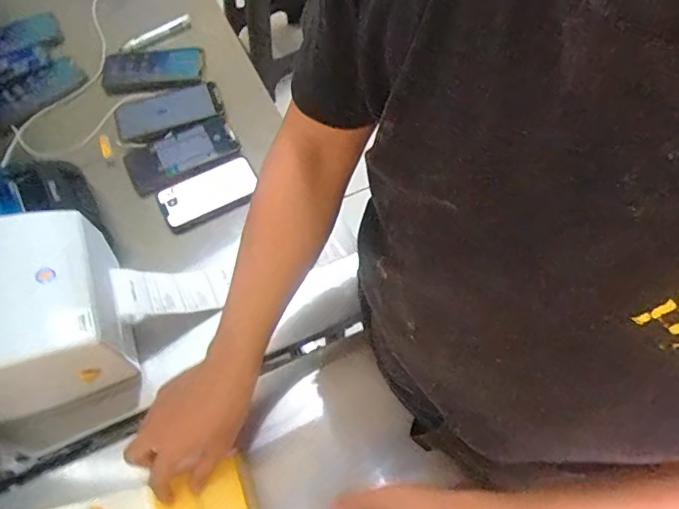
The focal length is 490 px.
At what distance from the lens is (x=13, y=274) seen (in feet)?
1.561

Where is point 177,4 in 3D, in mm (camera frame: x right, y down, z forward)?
(-350, -539, 1044)

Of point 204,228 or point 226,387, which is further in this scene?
point 204,228

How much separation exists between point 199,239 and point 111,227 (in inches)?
5.70

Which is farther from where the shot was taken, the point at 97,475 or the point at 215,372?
the point at 97,475

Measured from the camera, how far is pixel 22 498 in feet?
1.906

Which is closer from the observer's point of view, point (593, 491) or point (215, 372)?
point (593, 491)

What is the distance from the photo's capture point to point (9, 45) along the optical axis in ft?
2.711

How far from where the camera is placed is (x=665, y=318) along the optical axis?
196 mm

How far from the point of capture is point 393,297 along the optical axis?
40.5 cm

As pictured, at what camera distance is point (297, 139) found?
42.5cm

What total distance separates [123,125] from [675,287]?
76.0 centimetres

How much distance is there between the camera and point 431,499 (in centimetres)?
41.1

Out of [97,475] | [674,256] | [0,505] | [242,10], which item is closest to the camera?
[674,256]

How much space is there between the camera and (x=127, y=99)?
0.795 meters

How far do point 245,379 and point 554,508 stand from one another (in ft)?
0.884

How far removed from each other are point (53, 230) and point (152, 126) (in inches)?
11.81

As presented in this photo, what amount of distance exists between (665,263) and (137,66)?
0.863 m

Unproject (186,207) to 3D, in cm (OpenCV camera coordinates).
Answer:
(-22.2, -6.9, 70.1)

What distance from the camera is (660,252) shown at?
0.187 meters

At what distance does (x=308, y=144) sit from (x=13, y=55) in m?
0.714

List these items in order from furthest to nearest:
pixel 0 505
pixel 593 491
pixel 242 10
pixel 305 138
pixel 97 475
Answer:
1. pixel 242 10
2. pixel 97 475
3. pixel 0 505
4. pixel 305 138
5. pixel 593 491

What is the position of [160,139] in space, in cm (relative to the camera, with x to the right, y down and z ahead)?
(-28.2, -18.1, 75.9)
